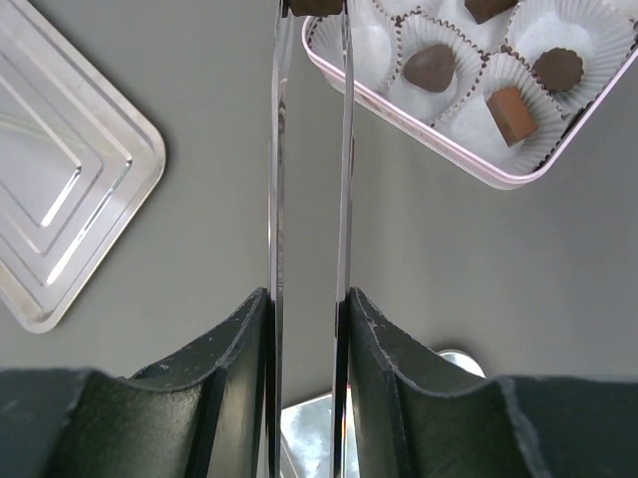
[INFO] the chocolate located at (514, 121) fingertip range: 7.6 in
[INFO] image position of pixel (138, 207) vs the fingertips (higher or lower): higher
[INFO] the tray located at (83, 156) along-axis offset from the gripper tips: 9.3 in
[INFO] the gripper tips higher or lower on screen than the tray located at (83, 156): lower
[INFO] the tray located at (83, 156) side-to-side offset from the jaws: 9.1 in to the left
